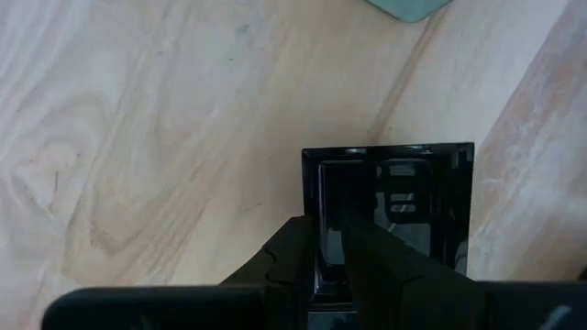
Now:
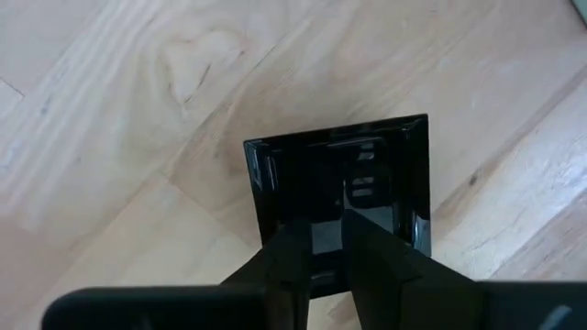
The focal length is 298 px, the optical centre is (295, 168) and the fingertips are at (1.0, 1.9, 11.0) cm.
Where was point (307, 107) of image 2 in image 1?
[152, 179]
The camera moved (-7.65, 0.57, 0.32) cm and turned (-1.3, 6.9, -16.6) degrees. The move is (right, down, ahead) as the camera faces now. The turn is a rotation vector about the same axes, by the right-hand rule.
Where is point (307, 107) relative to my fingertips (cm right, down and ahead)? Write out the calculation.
Match in image 1: (152, 179)
Lens distortion: small
Without the rotation = (152, 179) rotated by (1.3, -6.9, 16.6) degrees = (109, 123)
Parallax in x = 109 - 307 = -198 px
Pixels from centre = 109 - 295 = -186 px
Depth = (focal length × move right - pixels from centre × move ahead) / parallax = (298 × (-7.65) - (-186) × 0.32) / (-198) = (-2279.7 - (-59.52)) / (-198) = -2220.18 / (-198) = 11.2 cm
Right of the camera = (x - centre x) × depth / focal length = (307 - 295) × 11.2 / 298 = 0.5 cm
Down from the camera = (y - centre y) × depth / focal length = (107 - 168) × 11.2 / 298 = -2.3 cm
From the fingertips = (right, down, depth) - fingertips = (0.5, -2.3, 11.2) - (1.0, 1.9, 11.0) = (-0.5, -4.2, 0.2) cm
Between the fingers? no
